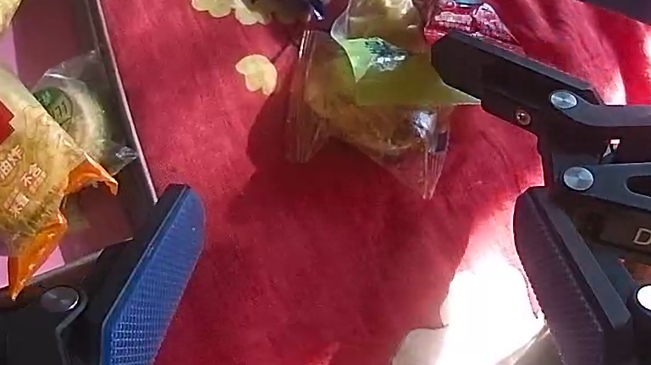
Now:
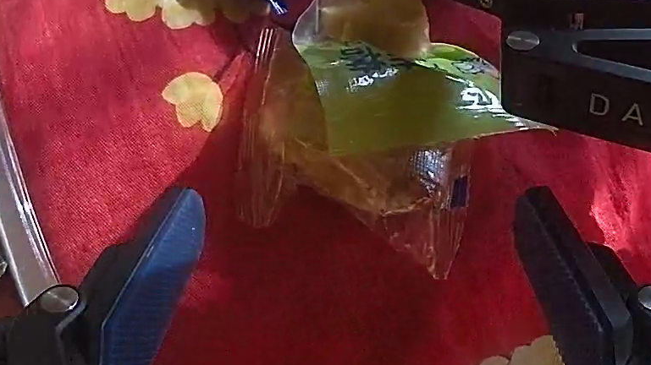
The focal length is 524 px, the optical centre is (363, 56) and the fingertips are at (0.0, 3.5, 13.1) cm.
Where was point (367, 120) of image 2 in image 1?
[380, 87]
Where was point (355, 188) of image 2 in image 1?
[370, 134]
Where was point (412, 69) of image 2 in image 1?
[412, 56]
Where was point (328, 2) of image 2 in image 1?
[355, 13]
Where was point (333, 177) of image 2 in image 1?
[355, 126]
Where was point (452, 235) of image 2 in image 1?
[435, 170]
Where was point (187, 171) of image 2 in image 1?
[251, 121]
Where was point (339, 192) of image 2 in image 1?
[359, 136]
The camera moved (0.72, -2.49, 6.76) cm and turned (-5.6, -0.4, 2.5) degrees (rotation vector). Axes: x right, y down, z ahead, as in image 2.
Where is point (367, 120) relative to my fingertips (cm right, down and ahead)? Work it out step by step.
Match in image 1: (380, 87)
Lens distortion: small
Corrected for the turn = (380, 87) rotated by (5.6, 0.4, -2.5) degrees = (384, 35)
Shift in y = 35 - 120 = -85 px
Pixels from centre = 35 - 56 = -21 px
Depth = (focal length × move down - pixels from centre × move ahead) / shift = (524 × (-2.49) - (-21) × 6.76) / (-85) = (-1304.76 - (-141.96)) / (-85) = -1162.8 / (-85) = 13.7 cm
Right of the camera = (x - centre x) × depth / focal length = (367 - 363) × 13.7 / 524 = 0.1 cm
Down from the camera = (y - centre y) × depth / focal length = (120 - 56) × 13.7 / 524 = 1.7 cm
From the fingertips = (right, down, depth) - fingertips = (0.1, 1.7, 13.7) - (0.0, 3.5, 13.1) = (0.1, -1.8, 0.6) cm
Between the fingers? maybe
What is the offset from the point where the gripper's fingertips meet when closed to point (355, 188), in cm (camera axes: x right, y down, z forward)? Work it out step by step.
Match in image 1: (370, 134)
Lens distortion: small
Corrected for the turn = (370, 134) rotated by (5.6, 0.4, -2.5) degrees = (376, 82)
Shift in y = 82 - 188 = -106 px
Pixels from centre = 82 - 56 = 26 px
Depth = (focal length × move down - pixels from centre × move ahead) / shift = (524 × (-2.49) - 26 × 6.76) / (-106) = (-1304.76 - 175.76) / (-106) = -1480.52 / (-106) = 14.0 cm
Right of the camera = (x - centre x) × depth / focal length = (355 - 363) × 14.0 / 524 = -0.2 cm
Down from the camera = (y - centre y) × depth / focal length = (188 - 56) × 14.0 / 524 = 3.5 cm
From the fingertips = (right, down, depth) - fingertips = (-0.2, 3.5, 14.0) - (0.0, 3.5, 13.1) = (-0.2, 0.0, 0.9) cm
Between the fingers? maybe
